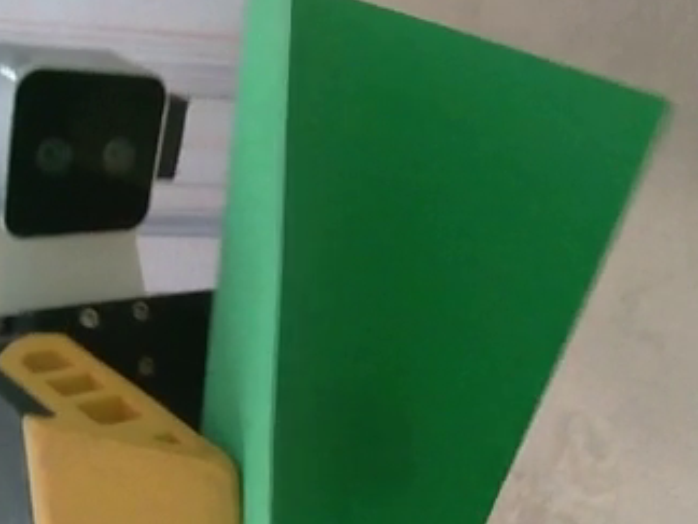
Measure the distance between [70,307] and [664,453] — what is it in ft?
0.65

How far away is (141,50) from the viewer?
66.2 centimetres

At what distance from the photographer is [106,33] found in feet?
2.13

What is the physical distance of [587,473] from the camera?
0.32 m

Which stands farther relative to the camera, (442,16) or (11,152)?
(442,16)

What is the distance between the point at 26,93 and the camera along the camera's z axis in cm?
19.1

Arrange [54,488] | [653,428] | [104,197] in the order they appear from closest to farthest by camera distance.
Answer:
[54,488] → [104,197] → [653,428]

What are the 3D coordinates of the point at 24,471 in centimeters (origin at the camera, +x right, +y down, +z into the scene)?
(-5.8, 3.7, 14.4)

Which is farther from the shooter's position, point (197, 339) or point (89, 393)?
point (197, 339)

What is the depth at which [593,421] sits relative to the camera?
0.32m

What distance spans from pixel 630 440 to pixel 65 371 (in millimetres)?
211

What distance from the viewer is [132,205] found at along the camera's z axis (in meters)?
0.22

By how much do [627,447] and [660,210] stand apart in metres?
0.08

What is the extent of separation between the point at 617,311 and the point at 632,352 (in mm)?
17

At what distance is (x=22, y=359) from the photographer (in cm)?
16.6

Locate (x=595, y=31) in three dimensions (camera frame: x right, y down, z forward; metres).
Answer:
(0.089, -0.083, 0.326)

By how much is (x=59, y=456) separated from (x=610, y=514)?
23.0cm

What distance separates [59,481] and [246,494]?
0.03 metres

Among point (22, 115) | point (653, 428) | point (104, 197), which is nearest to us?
point (22, 115)

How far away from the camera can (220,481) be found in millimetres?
143

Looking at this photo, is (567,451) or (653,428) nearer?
(653,428)

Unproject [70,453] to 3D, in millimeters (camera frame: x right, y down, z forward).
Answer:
(-49, 33, 142)

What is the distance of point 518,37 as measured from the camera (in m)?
0.37
